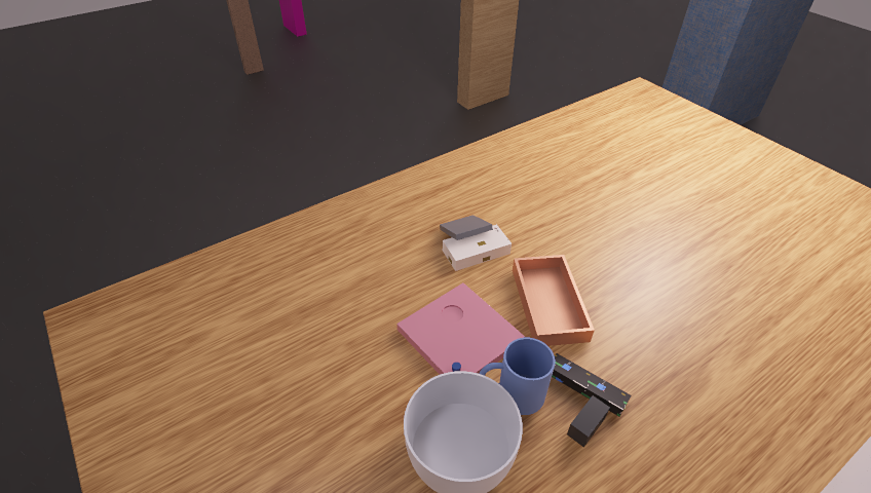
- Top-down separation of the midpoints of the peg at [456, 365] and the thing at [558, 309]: 0.246 m
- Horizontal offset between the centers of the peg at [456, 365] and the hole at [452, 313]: 0.121 m
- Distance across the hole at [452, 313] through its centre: 0.042 m
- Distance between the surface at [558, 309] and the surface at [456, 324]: 0.203 m
